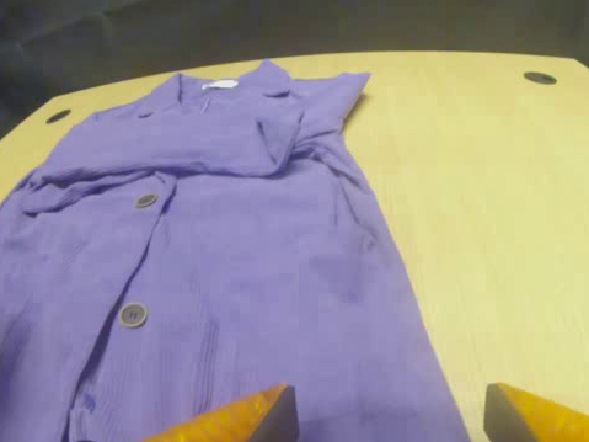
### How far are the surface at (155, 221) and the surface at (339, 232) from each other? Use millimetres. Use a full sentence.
The Euclidean distance from the surface at (155, 221) to the surface at (339, 232) measures 153mm.

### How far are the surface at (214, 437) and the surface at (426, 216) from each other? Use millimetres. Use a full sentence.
The Euclidean distance from the surface at (214, 437) to the surface at (426, 216) measures 237mm.

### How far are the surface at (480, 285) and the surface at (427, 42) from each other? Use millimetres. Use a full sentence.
The Euclidean distance from the surface at (480, 285) to the surface at (427, 42) measures 543mm.

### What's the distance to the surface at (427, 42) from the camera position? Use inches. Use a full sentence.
The surface at (427, 42) has a depth from the camera of 23.1in.

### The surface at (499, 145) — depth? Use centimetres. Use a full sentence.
Along the camera's viewing axis, the surface at (499, 145) is 34.5cm out.

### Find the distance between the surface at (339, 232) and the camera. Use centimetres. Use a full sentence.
Along the camera's viewing axis, the surface at (339, 232) is 26.7cm out.

